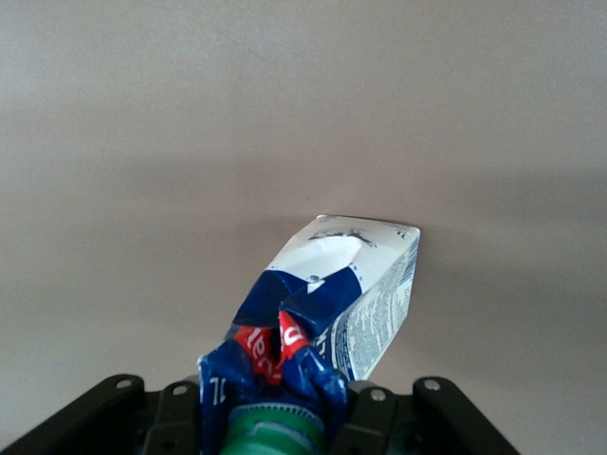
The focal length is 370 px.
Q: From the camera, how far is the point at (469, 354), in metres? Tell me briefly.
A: In camera coordinates, the point at (469, 354) has a depth of 0.284 metres.
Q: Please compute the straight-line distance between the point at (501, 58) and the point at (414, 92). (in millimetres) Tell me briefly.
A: Taking depth into account, the point at (501, 58) and the point at (414, 92) are 52 millimetres apart.
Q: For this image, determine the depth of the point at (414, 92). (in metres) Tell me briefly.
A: From the viewpoint of this photo, the point at (414, 92) is 0.233 metres away.
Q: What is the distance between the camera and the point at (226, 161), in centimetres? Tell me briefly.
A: The camera sees the point at (226, 161) at a depth of 28.1 centimetres.
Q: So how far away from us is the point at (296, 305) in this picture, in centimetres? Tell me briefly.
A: The camera is separated from the point at (296, 305) by 13.1 centimetres.
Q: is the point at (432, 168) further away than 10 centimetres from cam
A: yes
